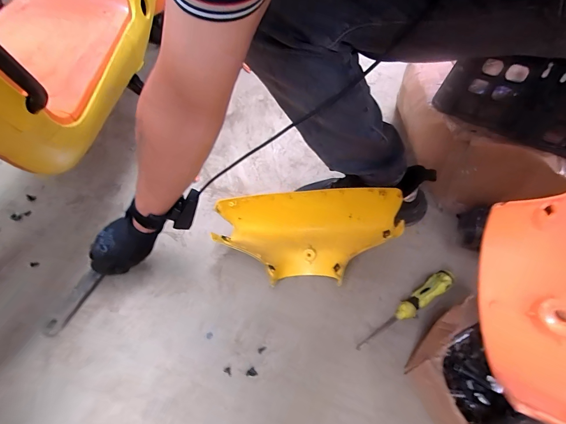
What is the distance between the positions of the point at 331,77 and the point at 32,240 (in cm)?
68.3

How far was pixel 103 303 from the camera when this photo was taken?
0.54m

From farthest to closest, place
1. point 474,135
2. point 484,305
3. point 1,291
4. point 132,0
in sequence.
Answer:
point 132,0 > point 1,291 > point 474,135 > point 484,305

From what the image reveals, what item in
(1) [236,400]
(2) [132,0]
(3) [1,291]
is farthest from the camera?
(2) [132,0]

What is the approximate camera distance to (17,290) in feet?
1.81

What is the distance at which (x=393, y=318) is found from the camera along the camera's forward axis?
49.3cm

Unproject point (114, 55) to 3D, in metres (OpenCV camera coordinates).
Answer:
(-0.335, -0.312, 0.596)

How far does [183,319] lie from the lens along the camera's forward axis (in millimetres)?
513

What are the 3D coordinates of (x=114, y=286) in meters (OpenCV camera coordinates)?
(-0.312, 0.139, 0.556)

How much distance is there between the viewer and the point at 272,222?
0.56m

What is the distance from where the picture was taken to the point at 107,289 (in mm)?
552

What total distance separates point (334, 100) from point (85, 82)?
0.44 metres

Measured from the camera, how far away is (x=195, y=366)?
1.531 ft

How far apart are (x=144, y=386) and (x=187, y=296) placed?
146 millimetres

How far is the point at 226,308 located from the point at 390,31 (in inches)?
18.24

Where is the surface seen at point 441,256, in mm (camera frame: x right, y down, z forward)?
(298, 83, 565)

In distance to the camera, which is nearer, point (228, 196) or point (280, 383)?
point (280, 383)

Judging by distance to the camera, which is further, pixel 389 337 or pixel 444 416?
pixel 389 337

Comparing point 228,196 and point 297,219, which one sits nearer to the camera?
point 297,219

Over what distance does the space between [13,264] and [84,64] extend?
41.2 centimetres

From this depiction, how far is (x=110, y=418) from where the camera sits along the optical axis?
1.411ft

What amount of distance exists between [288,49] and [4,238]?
2.323 ft

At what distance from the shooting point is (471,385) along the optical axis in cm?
42.0
